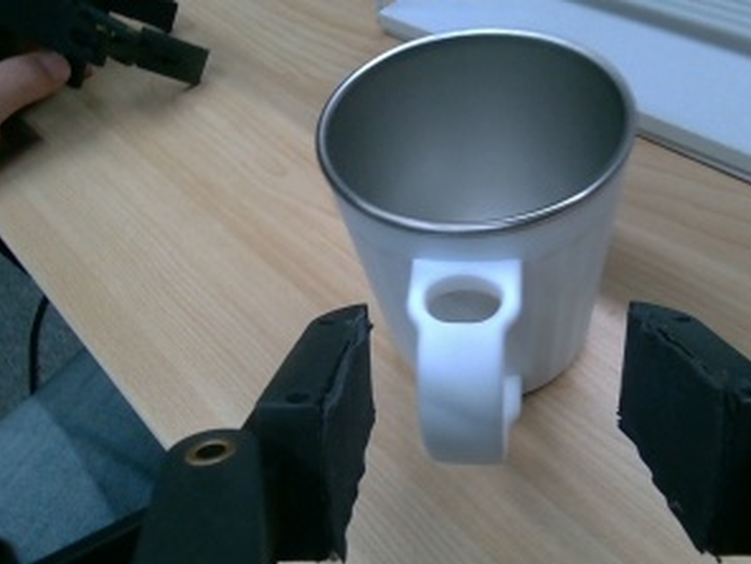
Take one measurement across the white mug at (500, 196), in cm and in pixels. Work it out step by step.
Physical span ≈ 12.3 cm
Edge pixels: (441, 36), (565, 370)
Apparent span = √((565 − 441)² + (370 − 36)²) = 356 px
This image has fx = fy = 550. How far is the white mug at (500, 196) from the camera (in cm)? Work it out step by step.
Depth = focal length × physical span ÷ apparent span = 550 × 12.3 ÷ 356 = 19.0 cm
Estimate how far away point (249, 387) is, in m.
0.223
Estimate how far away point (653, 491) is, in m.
0.184
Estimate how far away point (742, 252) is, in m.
0.236
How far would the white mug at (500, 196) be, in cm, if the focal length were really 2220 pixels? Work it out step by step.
Depth = focal length × physical span ÷ apparent span = 2220 × 12.3 ÷ 356 = 76.7 cm
